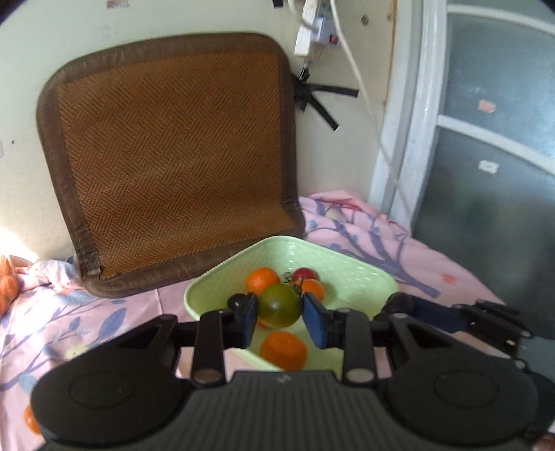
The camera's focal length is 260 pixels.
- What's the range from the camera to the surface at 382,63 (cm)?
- 44.6 cm
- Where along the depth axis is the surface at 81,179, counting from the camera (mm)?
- 263 mm
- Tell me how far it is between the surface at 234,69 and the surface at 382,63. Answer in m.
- 0.356 m
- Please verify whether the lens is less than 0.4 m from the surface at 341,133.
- no
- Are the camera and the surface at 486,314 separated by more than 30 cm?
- no
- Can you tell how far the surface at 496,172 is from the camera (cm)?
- 35.1 cm
